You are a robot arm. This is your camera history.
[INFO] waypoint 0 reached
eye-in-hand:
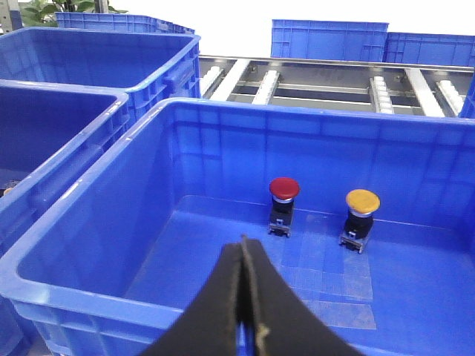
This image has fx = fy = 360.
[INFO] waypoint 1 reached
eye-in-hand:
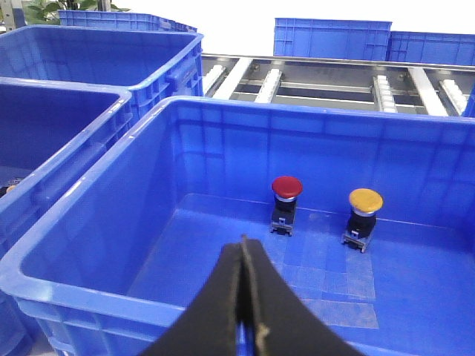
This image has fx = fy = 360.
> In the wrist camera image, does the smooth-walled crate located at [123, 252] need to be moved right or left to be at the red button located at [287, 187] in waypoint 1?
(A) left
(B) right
(B)
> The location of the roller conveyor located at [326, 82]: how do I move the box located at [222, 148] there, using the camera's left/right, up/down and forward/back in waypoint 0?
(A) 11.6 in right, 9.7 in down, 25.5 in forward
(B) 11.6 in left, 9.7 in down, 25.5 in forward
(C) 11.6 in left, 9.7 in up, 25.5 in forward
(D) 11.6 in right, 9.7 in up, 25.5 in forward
(D)
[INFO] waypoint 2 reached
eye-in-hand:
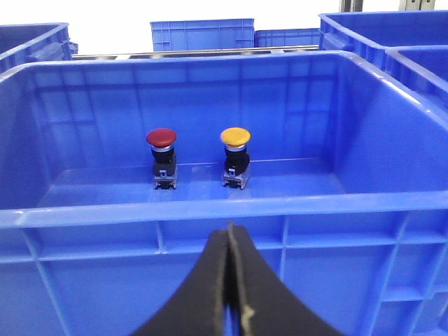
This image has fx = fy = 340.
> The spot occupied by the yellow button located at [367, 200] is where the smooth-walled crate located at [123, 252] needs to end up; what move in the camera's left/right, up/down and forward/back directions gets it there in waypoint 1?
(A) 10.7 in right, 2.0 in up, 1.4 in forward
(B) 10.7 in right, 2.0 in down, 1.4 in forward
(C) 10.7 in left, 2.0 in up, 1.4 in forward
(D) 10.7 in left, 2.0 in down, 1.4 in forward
(A)
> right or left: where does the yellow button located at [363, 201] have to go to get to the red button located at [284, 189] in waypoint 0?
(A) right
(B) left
(B)
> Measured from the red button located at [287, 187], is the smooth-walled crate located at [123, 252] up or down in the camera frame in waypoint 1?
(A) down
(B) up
(A)
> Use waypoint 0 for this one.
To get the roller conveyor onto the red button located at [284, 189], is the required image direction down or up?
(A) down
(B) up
(A)
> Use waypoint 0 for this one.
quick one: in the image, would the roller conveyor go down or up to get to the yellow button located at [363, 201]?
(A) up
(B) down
(B)
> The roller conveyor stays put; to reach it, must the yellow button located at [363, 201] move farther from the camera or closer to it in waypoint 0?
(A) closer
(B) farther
(B)
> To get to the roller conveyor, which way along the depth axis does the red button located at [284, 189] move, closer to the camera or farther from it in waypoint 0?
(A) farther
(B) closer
(A)
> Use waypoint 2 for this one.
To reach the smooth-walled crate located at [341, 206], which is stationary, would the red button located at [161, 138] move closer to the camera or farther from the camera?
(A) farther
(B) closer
(B)
